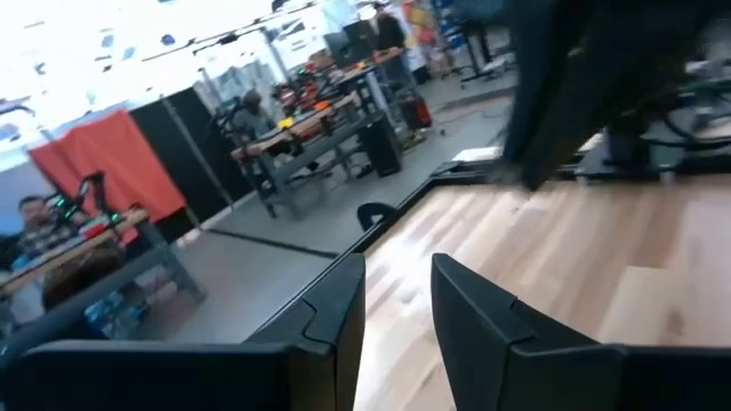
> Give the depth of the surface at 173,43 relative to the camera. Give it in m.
About 4.232 m
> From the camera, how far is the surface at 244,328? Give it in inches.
About 92.3 in
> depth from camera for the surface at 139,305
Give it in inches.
About 122.3 in
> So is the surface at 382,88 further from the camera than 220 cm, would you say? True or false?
True
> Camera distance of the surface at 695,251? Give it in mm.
About 386 mm
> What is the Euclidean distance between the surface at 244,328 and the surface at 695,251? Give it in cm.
About 237.0 cm
